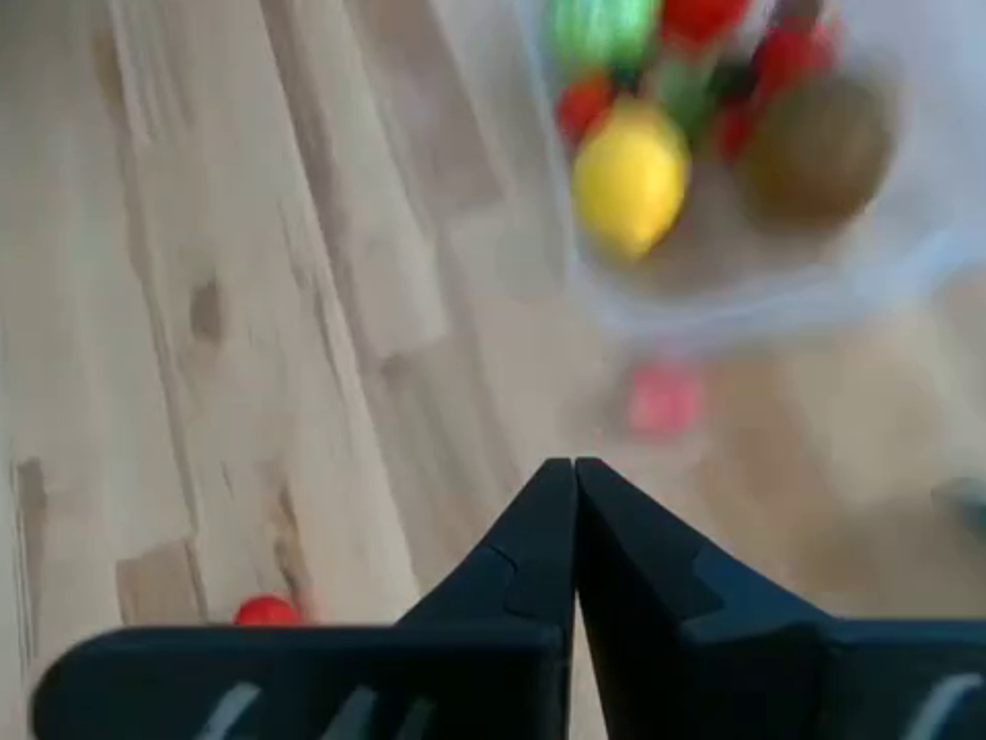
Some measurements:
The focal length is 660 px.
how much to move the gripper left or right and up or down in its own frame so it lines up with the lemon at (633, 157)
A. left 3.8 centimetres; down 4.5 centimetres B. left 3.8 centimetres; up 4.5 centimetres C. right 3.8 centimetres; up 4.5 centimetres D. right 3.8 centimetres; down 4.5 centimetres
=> C
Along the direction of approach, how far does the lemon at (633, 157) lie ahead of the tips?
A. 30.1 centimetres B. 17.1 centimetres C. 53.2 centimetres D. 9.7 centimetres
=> B
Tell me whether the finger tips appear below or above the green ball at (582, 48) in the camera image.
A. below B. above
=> A
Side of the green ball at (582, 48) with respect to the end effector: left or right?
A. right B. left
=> A
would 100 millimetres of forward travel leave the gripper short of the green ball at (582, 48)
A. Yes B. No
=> A
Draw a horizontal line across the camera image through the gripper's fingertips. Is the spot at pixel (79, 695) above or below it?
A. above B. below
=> B
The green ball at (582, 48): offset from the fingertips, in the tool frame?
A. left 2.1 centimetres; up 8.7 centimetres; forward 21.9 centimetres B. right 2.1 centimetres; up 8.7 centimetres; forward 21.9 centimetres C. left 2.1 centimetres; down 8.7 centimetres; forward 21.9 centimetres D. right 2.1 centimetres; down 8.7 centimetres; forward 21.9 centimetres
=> B
